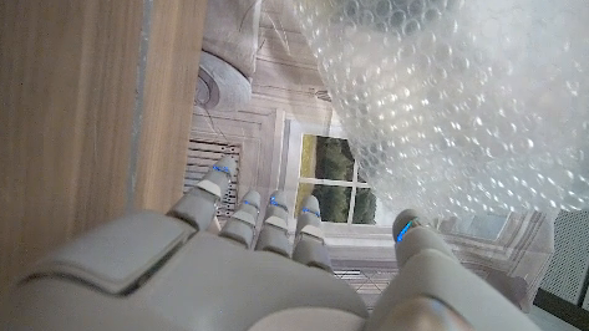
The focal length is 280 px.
Estimate the distance from the camera to the point at (488, 269).
Answer: Looks like 68.3 centimetres.
Next, the distance between the point at (57, 158) and the point at (369, 265).
Answer: Just about 59.8 centimetres.
I want to know how far the point at (240, 166) is from the camera.
Answer: 53.5 centimetres from the camera.
